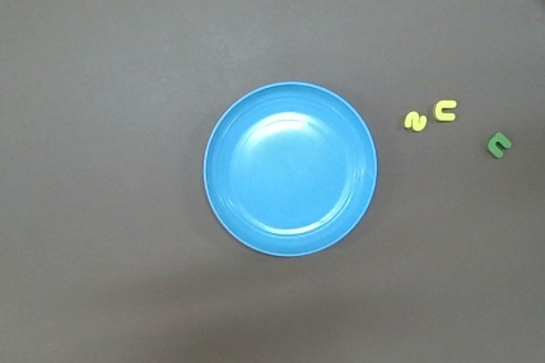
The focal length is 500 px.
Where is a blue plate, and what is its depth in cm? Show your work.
Pixel: (290, 167)
Edges: (203, 169), (377, 169)
Span in pixels = 377 - 203 = 174 px
Physical span: about 20.0 cm
Depth = focal length * physical span / span in pixels = 500 * 20.0 / 174 = 57.5 cm
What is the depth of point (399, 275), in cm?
61.2
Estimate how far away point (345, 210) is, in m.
0.583
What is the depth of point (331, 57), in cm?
56.5
